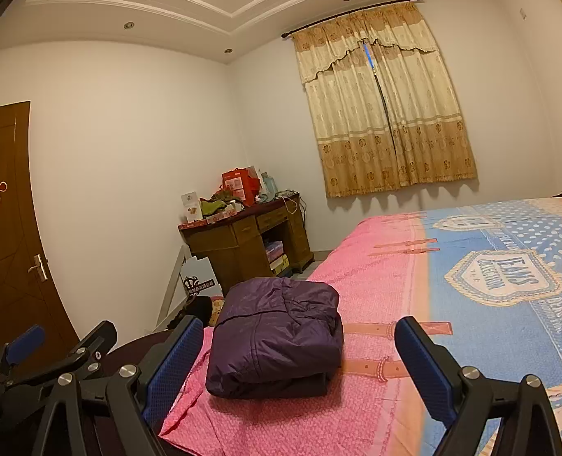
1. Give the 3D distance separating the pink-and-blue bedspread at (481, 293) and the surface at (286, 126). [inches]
92.1 in
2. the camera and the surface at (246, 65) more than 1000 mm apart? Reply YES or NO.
YES
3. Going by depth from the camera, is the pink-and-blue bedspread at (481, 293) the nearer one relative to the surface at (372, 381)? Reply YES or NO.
NO
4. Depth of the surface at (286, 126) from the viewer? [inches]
94.7 in
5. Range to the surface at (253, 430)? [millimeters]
257 mm
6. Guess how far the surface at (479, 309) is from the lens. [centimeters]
36.8 cm
